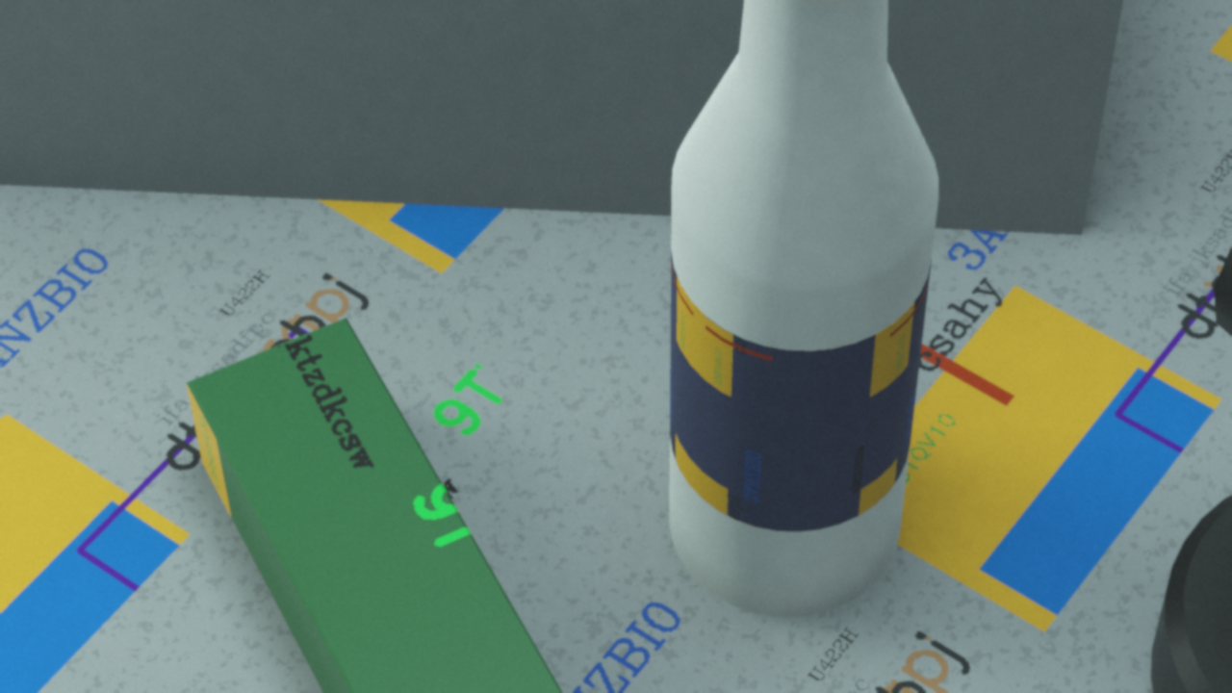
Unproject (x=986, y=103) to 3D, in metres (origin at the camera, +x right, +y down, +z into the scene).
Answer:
(0.098, -0.064, 0.838)

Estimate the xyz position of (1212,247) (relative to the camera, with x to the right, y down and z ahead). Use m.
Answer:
(0.164, -0.027, 0.877)

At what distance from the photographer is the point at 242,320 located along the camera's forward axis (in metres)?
0.866

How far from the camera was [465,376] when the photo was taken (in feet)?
2.802

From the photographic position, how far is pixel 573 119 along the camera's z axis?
855mm

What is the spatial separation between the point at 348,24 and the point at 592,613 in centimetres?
16.6

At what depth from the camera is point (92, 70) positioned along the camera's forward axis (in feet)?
2.795

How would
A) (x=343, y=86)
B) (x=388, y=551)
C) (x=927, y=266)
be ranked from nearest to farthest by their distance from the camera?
(x=927, y=266) → (x=388, y=551) → (x=343, y=86)

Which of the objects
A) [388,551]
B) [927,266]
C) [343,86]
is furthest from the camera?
[343,86]

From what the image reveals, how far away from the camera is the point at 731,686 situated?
0.797 metres

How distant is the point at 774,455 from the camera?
0.751 meters

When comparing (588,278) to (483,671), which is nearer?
(483,671)

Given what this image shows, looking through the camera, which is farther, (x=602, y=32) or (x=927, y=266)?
(x=602, y=32)

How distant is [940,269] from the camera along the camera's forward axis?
2.867ft

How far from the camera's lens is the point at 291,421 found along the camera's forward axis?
0.799m

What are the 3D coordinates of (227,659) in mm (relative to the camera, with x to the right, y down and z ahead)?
(-98, 79, 803)

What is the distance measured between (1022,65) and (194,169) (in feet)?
0.758

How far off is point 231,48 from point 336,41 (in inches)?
1.13

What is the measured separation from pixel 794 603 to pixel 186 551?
15.8cm

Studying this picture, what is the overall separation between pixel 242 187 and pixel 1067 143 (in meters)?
0.229

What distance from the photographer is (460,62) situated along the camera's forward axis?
2.753 ft

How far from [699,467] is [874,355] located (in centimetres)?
6.7
